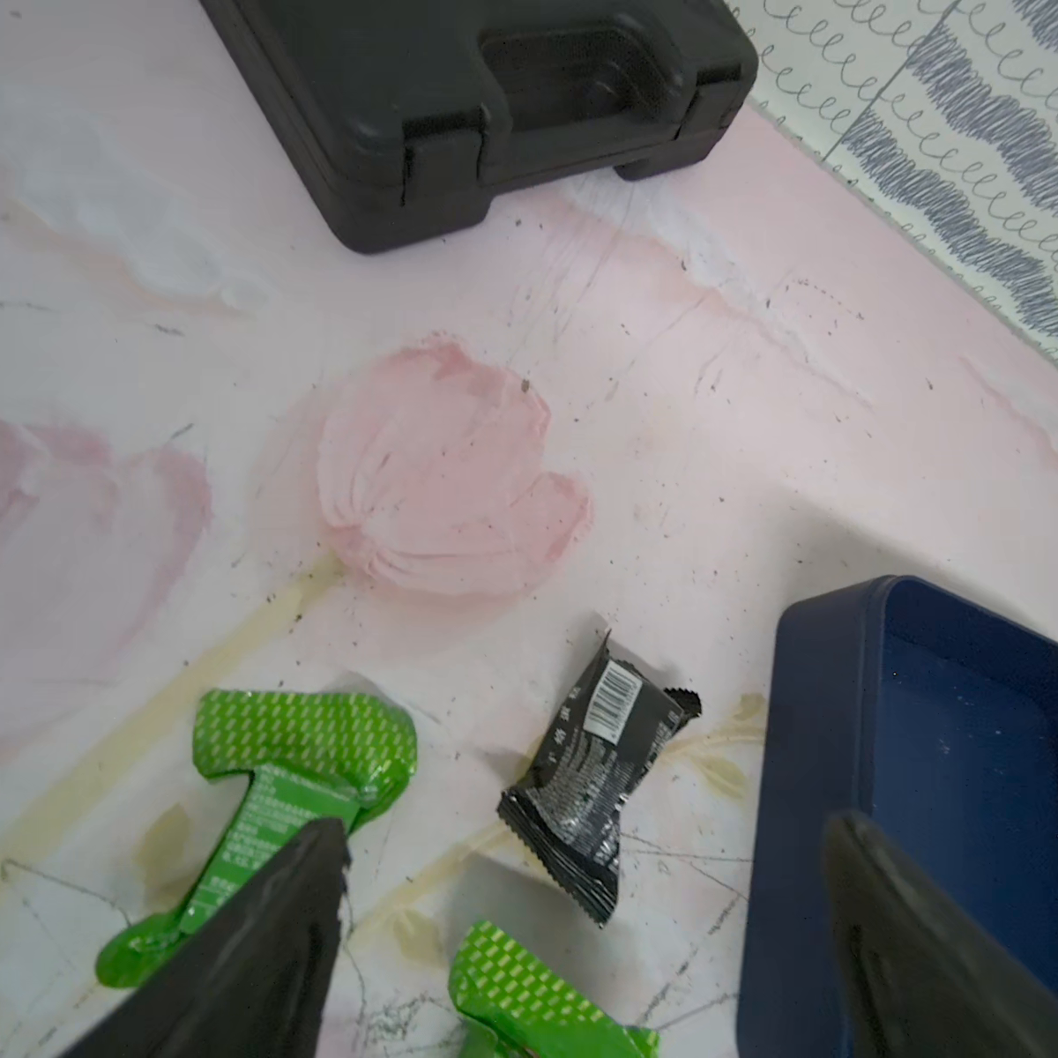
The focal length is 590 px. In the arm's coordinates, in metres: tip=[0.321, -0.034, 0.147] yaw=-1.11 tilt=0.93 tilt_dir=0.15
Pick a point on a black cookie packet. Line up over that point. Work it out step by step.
Black cookie packet: at (617, 721)
Spot straight below the gripper: (446, 818)
Offset right in the image: about 0.054 m
Offset up in the image: about 0.029 m
Image right, in the arm's axes = (cos(yaw), sin(yaw)) = (cos(-1.11), sin(-1.11)) = (0.445, -0.896)
Image up, in the arm's axes = (-sin(yaw), cos(yaw)) = (0.896, 0.445)
Move = offset right * image right + offset up * image up = 0.054 * (0.445, -0.896) + 0.029 * (0.896, 0.445) = (0.050, -0.035) m
Target = tip + move = (0.321, -0.034) + (0.050, -0.035) = (0.371, -0.069) m
Distance to move = sqrt(0.050^2 + (-0.035)^2) = 0.061 m
Lined up before moving (within 0.02 m)? 0.061 >= 0.02, so no
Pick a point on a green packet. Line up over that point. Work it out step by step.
Green packet: at (324, 751)
Spot straight below the gripper: (446, 818)
Offset right in the image: about -0.043 m
Offset up in the image: about 0.020 m
Image right, in the arm's axes = (cos(yaw), sin(yaw)) = (cos(-1.11), sin(-1.11)) = (0.445, -0.896)
Image up, in the arm's axes = (-sin(yaw), cos(yaw)) = (0.896, 0.445)
Move = offset right * image right + offset up * image up = -0.043 * (0.445, -0.896) + 0.020 * (0.896, 0.445) = (-0.001, 0.047) m
Target = tip + move = (0.321, -0.034) + (-0.001, 0.047) = (0.320, 0.013) m
Distance to move = sqrt((-0.001)^2 + 0.047^2) = 0.047 m
Lined up before moving (within 0.02 m)? 0.047 >= 0.02, so no
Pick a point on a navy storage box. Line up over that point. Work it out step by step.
Navy storage box: at (1005, 755)
Spot straight below the gripper: (446, 818)
Offset right in the image: about 0.287 m
Offset up in the image: about 0.022 m
Image right, in the arm's axes = (cos(yaw), sin(yaw)) = (cos(-1.11), sin(-1.11)) = (0.445, -0.896)
Image up, in the arm's axes = (-sin(yaw), cos(yaw)) = (0.896, 0.445)
Move = offset right * image right + offset up * image up = 0.287 * (0.445, -0.896) + 0.022 * (0.896, 0.445) = (0.147, -0.247) m
Target = tip + move = (0.321, -0.034) + (0.147, -0.247) = (0.468, -0.281) m
Distance to move = sqrt(0.147^2 + (-0.247)^2) = 0.287 m
Lined up before moving (within 0.02 m)? 0.287 >= 0.02, so no
